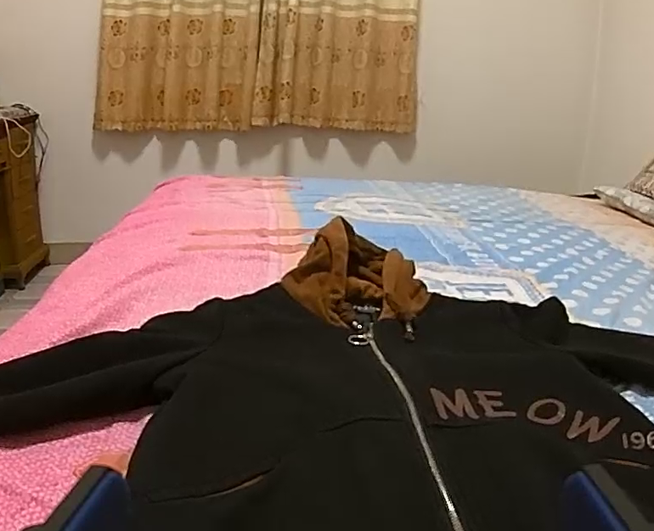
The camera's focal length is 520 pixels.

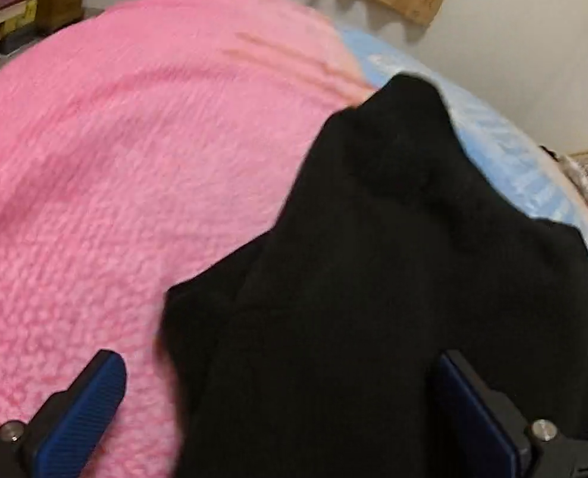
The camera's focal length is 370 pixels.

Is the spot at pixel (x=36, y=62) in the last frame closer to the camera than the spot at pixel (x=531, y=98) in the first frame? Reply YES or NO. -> YES
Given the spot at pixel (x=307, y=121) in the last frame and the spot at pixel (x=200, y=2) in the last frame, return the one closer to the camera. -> the spot at pixel (x=307, y=121) in the last frame
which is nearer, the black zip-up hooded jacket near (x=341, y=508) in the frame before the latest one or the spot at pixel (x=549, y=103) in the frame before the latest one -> the black zip-up hooded jacket near (x=341, y=508) in the frame before the latest one
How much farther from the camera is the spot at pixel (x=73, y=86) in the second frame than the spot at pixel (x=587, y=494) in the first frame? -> 0.12 metres
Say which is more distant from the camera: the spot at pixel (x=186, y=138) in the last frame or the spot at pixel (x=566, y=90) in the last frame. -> the spot at pixel (x=566, y=90) in the last frame
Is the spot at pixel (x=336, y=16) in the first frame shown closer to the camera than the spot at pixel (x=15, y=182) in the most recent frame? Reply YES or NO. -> NO
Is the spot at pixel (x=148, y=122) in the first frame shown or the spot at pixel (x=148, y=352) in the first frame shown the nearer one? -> the spot at pixel (x=148, y=352) in the first frame shown
